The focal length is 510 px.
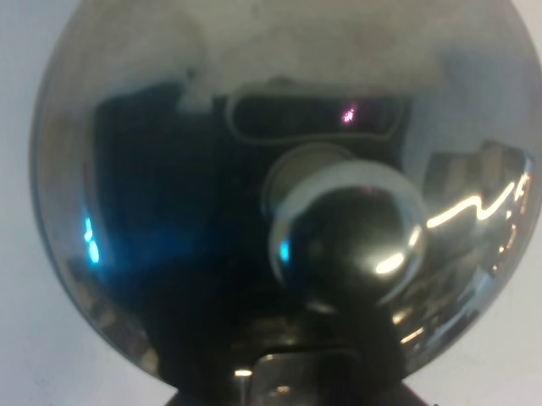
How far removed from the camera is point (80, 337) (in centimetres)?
17.9

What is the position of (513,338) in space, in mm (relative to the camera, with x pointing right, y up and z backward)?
(93, -52, -203)

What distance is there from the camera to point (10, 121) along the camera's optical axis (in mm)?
156

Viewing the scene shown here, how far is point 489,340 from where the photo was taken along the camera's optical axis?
7.92 inches

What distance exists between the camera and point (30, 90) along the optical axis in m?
0.153

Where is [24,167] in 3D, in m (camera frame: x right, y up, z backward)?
(-0.077, 0.012, -0.159)

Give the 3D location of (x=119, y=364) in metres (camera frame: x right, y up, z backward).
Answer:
(-0.055, -0.056, -0.184)

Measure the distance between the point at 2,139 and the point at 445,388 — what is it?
0.600 ft

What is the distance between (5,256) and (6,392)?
5.2cm

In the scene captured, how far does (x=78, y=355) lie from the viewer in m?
0.182

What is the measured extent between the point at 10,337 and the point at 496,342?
0.179 metres

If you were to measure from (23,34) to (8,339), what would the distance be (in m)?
0.101

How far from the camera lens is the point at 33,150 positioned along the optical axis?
6.14 inches

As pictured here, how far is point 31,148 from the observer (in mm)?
156

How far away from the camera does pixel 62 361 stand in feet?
0.597

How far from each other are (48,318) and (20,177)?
5.0 cm

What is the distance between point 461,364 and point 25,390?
16.2 centimetres

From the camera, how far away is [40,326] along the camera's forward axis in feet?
0.581
